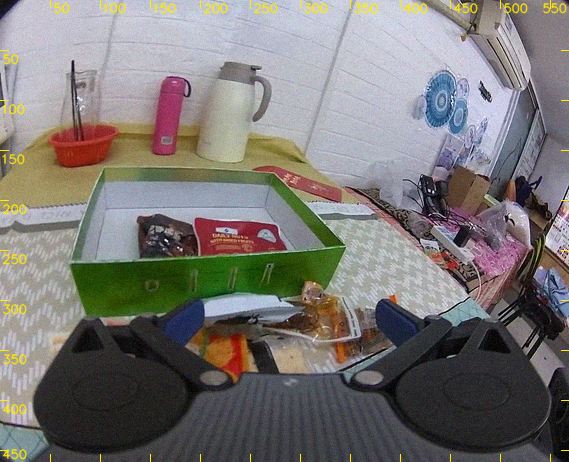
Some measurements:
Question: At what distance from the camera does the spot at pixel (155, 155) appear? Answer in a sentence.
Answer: The spot at pixel (155, 155) sits about 571 mm away.

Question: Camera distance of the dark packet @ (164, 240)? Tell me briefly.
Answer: Somewhere near 282 mm.

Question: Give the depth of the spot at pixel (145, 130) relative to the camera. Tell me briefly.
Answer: 579 mm or so.

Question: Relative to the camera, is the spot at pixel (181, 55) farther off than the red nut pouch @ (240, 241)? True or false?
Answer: true

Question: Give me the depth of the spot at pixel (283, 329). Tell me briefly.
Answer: Somewhere near 239 mm.

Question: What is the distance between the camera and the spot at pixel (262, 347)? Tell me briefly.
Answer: Approximately 216 mm.

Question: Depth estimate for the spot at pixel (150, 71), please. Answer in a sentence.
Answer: It's about 503 mm away.

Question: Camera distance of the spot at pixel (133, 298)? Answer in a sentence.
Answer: The spot at pixel (133, 298) sits about 200 mm away.

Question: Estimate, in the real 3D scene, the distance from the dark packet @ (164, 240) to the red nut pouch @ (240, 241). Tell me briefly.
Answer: Around 95 mm.

